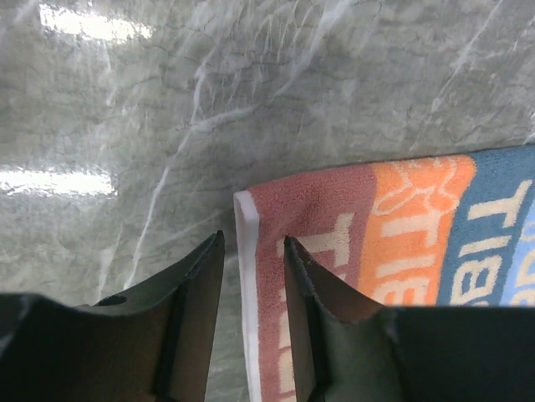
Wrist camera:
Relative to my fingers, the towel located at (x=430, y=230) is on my right.
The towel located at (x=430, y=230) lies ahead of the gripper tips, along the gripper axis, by 31 mm.
